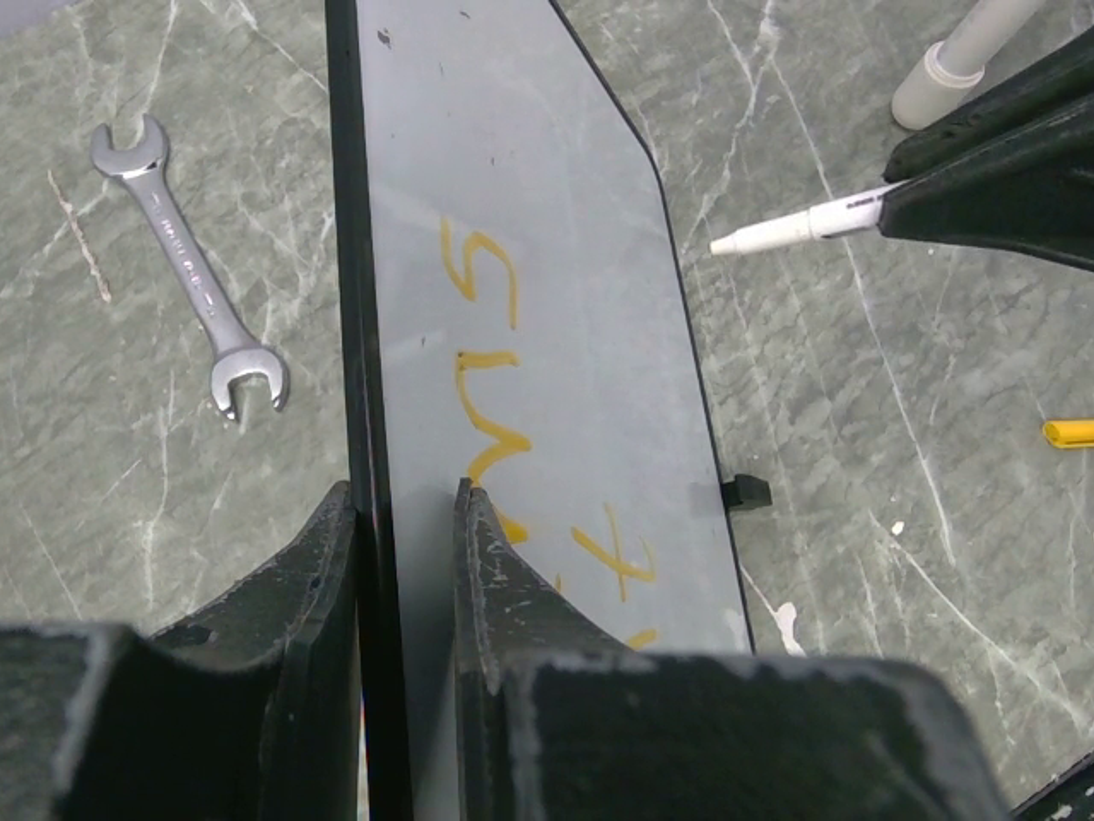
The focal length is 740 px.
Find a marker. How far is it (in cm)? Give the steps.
Location: (846, 214)
Opposite edges: (714, 254), (883, 205)
Span in pixels = sqrt((883 - 714)^2 + (254 - 205)^2) = 176 px
Actual span ≈ 4.6 cm
Distance = focal length * actual span / span in pixels = 740 * 4.6 / 176 = 19.3 cm
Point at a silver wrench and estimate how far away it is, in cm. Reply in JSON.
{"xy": [135, 163], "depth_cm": 45.9}
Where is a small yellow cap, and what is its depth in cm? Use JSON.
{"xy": [1067, 431], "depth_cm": 39.7}
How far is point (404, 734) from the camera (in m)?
0.114
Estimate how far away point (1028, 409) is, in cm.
40.9
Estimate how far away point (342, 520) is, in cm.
11.7
